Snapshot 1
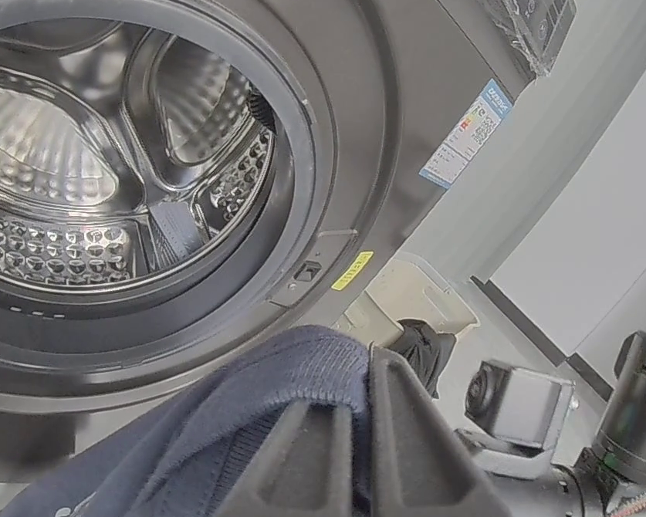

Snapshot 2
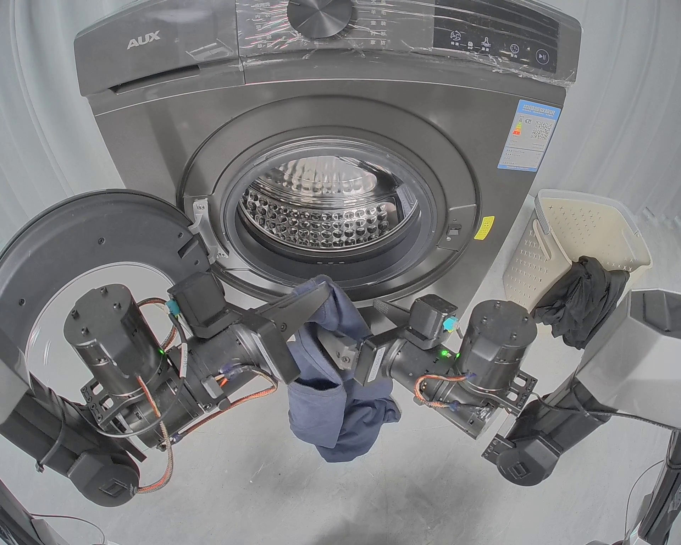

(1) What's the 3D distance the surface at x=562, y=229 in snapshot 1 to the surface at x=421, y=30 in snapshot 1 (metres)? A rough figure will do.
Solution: 2.3 m
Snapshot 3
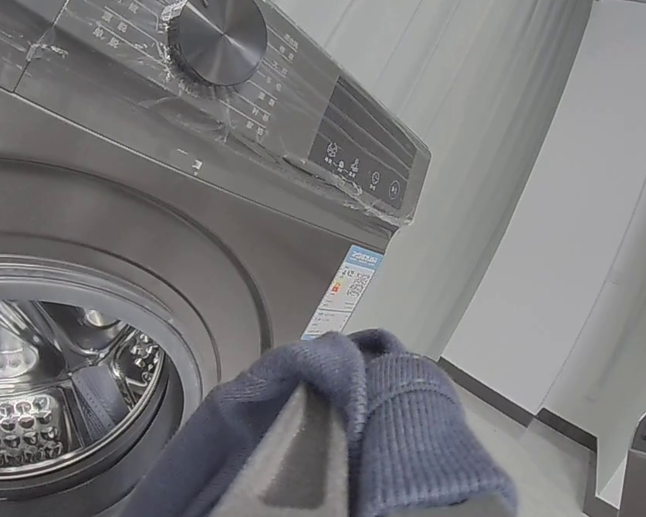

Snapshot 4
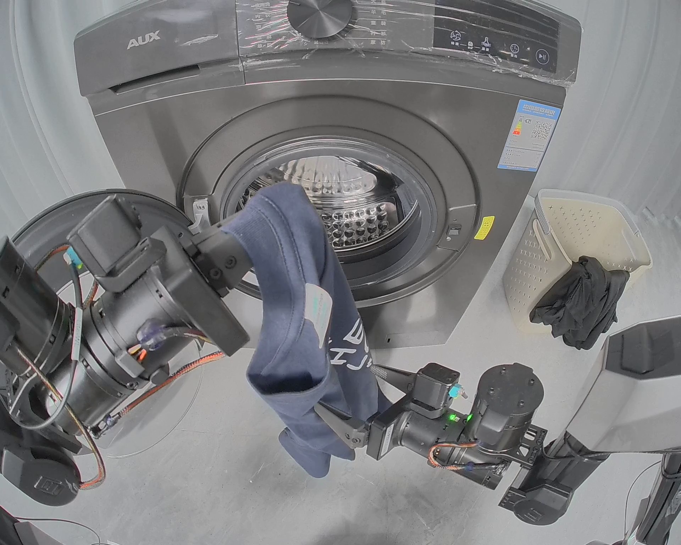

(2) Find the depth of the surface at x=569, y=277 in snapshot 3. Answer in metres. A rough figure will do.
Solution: 2.2 m
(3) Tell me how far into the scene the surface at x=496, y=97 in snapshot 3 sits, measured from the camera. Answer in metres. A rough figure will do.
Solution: 1.6 m
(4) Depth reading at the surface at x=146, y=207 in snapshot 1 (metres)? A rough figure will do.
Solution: 0.6 m
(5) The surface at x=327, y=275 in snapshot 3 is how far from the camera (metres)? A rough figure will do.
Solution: 0.4 m
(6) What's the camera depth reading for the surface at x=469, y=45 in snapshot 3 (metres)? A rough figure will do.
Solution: 1.3 m
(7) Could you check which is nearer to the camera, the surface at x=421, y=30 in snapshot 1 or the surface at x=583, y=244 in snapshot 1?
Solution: The surface at x=421, y=30 in snapshot 1
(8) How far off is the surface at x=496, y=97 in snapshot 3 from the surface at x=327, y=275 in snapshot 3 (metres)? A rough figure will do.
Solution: 1.6 m
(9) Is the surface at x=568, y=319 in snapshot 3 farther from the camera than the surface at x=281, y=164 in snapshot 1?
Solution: Yes
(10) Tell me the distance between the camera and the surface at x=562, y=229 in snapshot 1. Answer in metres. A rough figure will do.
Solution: 2.2 m
